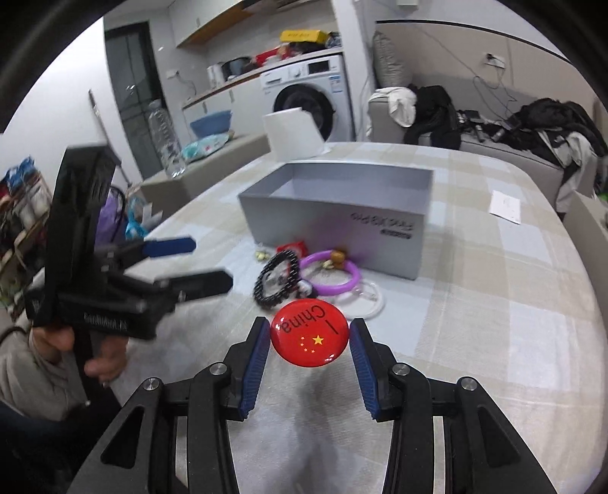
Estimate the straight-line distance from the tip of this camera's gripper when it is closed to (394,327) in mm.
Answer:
65

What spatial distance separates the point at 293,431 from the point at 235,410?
0.076 m

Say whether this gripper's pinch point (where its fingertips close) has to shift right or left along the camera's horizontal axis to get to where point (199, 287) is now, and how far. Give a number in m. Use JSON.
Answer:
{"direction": "left", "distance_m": 0.070}

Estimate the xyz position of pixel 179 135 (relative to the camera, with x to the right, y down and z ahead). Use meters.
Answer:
(-1.338, -1.302, 1.851)

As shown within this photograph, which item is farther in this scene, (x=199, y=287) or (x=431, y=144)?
(x=431, y=144)

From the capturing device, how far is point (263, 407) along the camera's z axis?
5.03 inches

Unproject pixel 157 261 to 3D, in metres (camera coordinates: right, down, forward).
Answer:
(-0.221, -0.003, 0.283)

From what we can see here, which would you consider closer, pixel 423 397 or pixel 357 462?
pixel 423 397

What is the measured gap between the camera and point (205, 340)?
17.4cm

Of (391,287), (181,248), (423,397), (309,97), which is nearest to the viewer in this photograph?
(423,397)

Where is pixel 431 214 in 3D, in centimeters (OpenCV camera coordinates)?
(14.7, -6.0, 25.4)

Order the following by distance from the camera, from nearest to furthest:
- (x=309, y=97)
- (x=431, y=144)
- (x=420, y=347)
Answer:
(x=420, y=347) < (x=431, y=144) < (x=309, y=97)

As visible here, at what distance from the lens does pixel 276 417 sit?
122mm

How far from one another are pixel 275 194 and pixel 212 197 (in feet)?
0.695

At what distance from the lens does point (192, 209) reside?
0.402m

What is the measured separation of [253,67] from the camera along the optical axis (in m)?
1.331

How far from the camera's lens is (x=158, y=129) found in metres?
0.421

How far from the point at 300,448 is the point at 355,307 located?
0.110 metres

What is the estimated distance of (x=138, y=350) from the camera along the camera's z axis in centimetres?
17.2

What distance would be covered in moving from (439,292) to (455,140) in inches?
42.30

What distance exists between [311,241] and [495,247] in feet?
0.651

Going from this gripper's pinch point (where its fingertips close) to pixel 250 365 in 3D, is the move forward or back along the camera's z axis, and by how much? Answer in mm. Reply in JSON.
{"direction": "back", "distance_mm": 50}

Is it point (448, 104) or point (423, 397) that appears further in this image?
point (448, 104)

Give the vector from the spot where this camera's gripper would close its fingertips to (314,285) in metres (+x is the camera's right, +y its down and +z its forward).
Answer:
(0.001, -0.020, 0.047)

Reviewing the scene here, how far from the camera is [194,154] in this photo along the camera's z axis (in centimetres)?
55.1

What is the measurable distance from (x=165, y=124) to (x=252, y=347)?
0.618 m

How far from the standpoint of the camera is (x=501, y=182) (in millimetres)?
296
